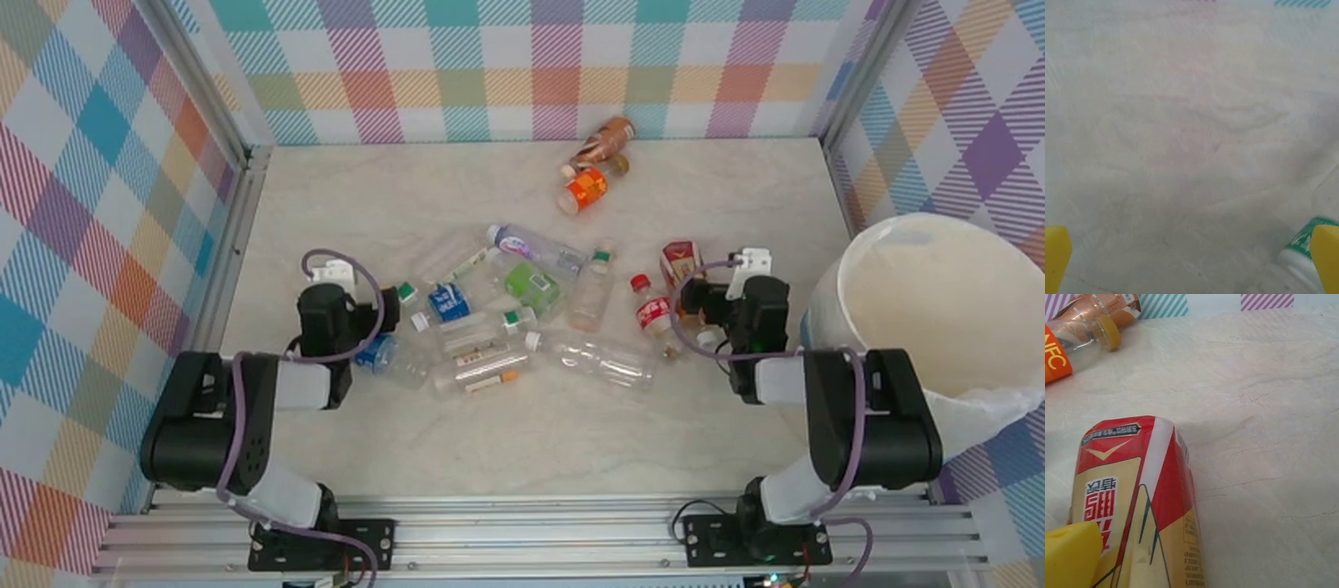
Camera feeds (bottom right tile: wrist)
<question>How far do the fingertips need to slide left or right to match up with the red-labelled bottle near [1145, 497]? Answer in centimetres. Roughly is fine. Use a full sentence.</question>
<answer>The left/right displacement of the red-labelled bottle near [1145, 497] relative to the tool tip is 4 cm left.</answer>
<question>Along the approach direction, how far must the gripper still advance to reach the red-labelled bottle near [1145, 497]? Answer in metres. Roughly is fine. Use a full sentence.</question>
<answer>Along the tool axis, the red-labelled bottle near [1145, 497] sits beyond the tool tip by 0.02 m.</answer>
